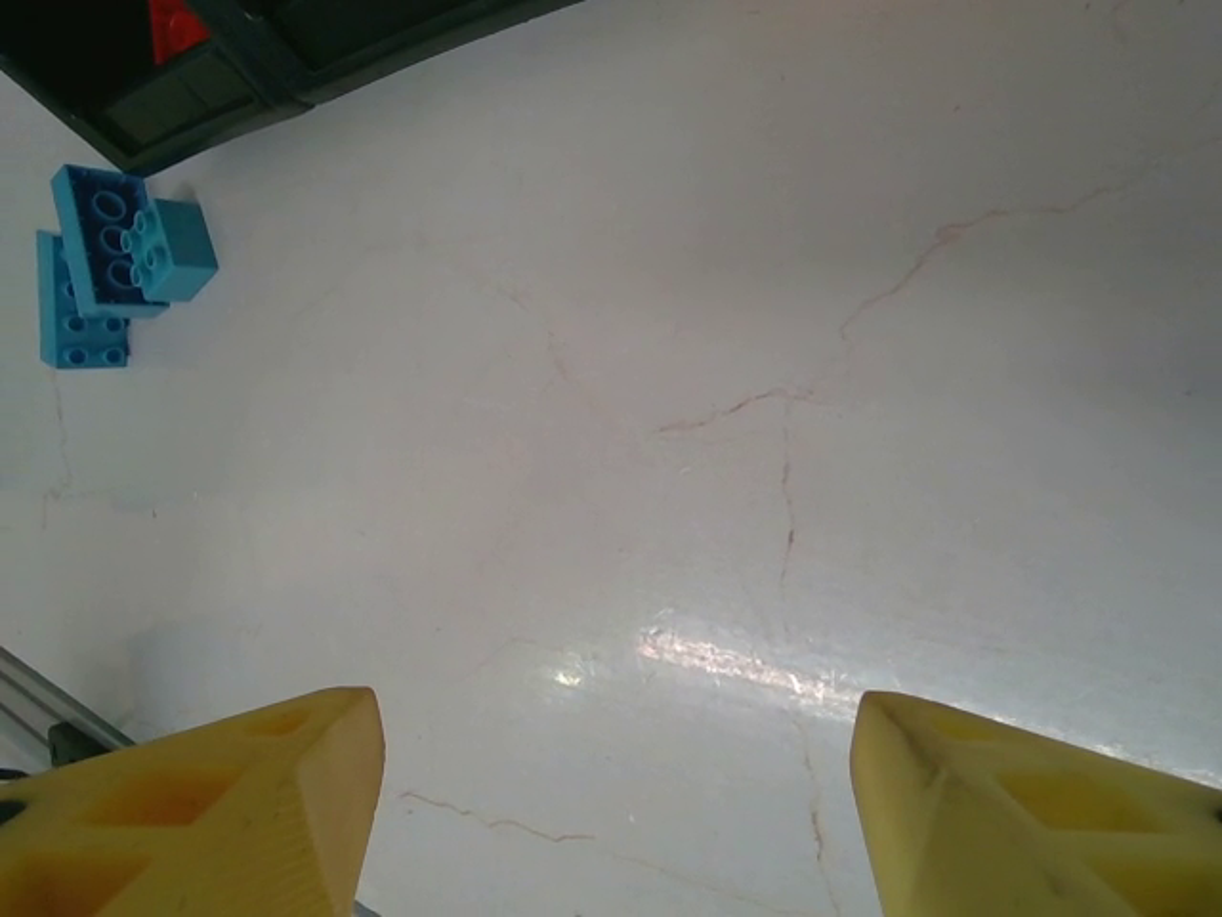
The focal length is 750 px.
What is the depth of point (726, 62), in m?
0.18
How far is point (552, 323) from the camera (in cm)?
21.7
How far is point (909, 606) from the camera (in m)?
0.17
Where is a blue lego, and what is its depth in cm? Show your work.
Location: (167, 243)
Endpoints: (152, 202), (185, 301)
Size in pixels = √((185 − 152)² + (301 − 202)²) = 104 px
Physical size ≈ 4.3 cm
Depth = focal length × physical size ÷ size in pixels = 750 × 4.3 ÷ 104 = 31.0 cm
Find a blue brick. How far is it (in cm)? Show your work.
Location: (100, 201)
Endpoints: (95, 168), (122, 318)
Size in pixels = √((122 − 95)² + (318 − 168)²) = 152 px
Physical size ≈ 6.9 cm
Depth = focal length × physical size ÷ size in pixels = 750 × 6.9 ÷ 152 = 34.0 cm
